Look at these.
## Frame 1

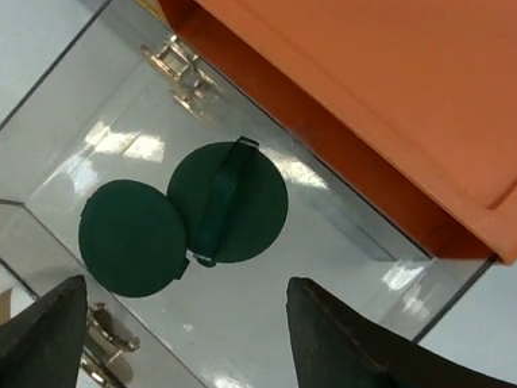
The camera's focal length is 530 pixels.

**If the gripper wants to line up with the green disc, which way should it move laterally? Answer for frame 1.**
left

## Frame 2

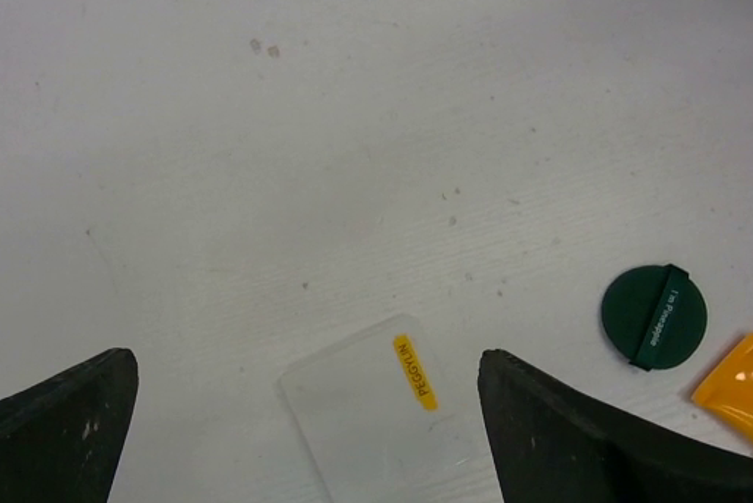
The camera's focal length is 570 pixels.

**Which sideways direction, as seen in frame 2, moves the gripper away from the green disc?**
left

